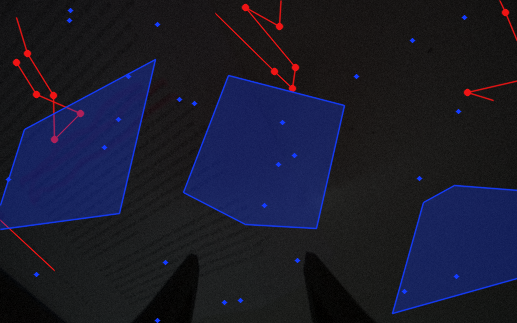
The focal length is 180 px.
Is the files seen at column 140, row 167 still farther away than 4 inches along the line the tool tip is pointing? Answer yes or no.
no

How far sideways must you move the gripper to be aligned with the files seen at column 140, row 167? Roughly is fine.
3 inches to the left

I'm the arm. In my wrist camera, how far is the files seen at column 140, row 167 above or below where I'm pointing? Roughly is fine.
1 inch up

